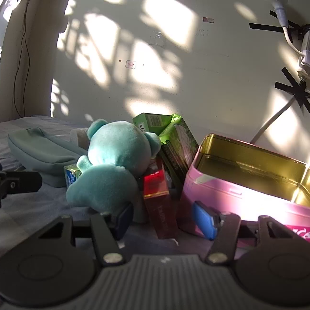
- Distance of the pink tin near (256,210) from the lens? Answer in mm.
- The pink tin near (256,210) sits about 143 millimetres away.
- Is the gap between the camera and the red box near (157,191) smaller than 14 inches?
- Yes
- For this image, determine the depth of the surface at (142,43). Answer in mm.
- Roughly 440 millimetres.
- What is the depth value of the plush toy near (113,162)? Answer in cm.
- Close to 16.8 centimetres.
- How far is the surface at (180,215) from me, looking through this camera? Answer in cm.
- The depth is 18.3 centimetres.
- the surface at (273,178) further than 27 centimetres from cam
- Yes
